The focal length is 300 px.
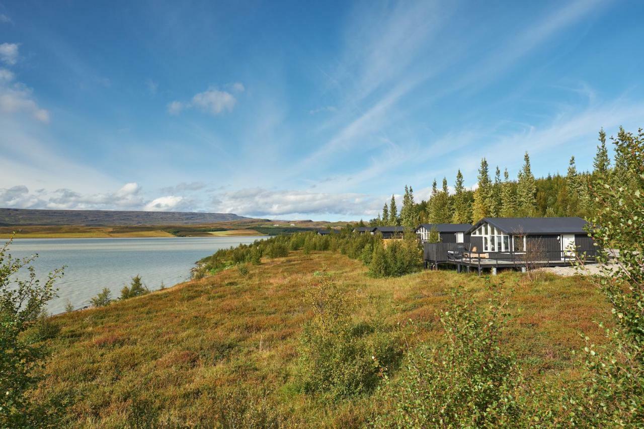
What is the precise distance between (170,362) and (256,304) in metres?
10.7

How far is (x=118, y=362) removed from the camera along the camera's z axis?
522 inches

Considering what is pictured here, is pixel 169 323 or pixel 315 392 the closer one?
pixel 315 392

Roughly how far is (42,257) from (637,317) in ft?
324

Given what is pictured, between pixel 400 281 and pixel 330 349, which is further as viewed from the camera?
pixel 400 281

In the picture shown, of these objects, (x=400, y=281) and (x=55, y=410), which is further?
(x=400, y=281)

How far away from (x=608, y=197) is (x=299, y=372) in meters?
10.1

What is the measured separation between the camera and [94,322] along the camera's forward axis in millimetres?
20266

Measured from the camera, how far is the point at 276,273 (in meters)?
40.0

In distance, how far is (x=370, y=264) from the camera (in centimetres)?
3594

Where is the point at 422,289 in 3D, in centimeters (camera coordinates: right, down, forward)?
(798, 600, 2386)

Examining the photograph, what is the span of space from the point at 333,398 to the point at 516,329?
950cm

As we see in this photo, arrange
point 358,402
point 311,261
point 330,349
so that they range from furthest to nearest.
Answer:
1. point 311,261
2. point 330,349
3. point 358,402

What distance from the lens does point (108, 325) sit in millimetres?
19453

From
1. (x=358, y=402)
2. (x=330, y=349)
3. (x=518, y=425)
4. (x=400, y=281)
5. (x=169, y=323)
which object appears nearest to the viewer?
(x=518, y=425)

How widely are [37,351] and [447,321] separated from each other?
733 centimetres

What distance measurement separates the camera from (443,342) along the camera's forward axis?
5.05 m

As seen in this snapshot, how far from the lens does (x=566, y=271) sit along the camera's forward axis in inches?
1037

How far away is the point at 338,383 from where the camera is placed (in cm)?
985

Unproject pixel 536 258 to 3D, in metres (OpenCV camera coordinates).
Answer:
(19.61, 4.05, 27.42)

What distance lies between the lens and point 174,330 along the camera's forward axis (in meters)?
18.1

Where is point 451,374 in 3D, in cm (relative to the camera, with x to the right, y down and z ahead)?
(201, 249, 466)

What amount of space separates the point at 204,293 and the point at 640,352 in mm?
29894
